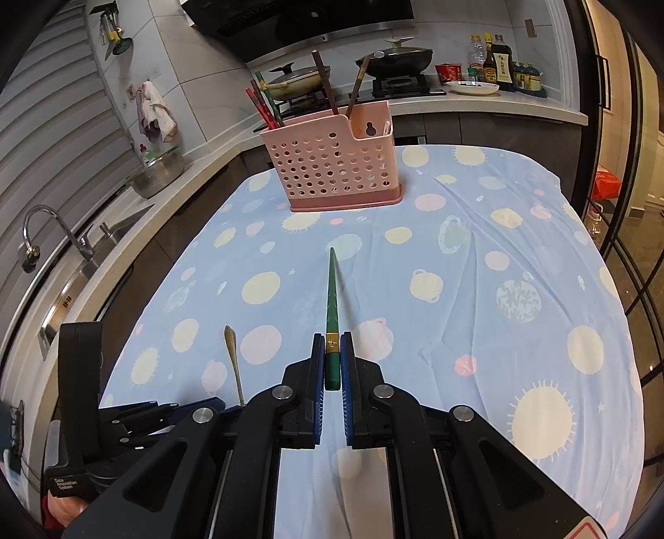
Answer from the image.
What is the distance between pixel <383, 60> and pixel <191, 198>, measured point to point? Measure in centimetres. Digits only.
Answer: 81.1
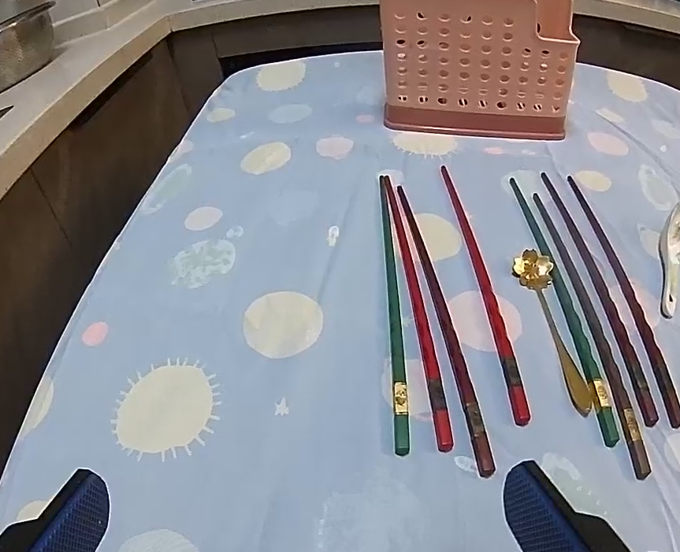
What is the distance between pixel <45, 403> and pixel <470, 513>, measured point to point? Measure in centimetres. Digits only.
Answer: 26.1
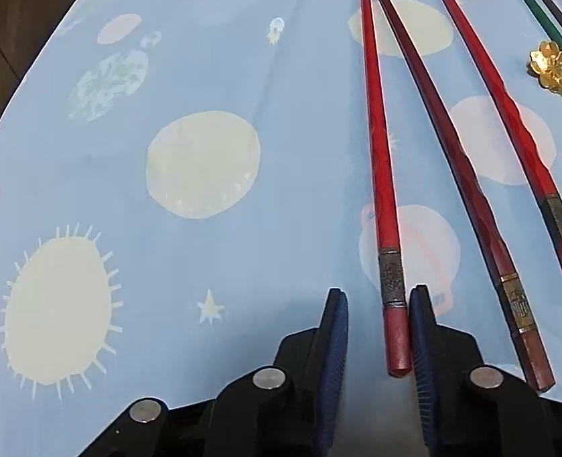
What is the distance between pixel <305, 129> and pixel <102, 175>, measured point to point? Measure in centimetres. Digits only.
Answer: 9.3
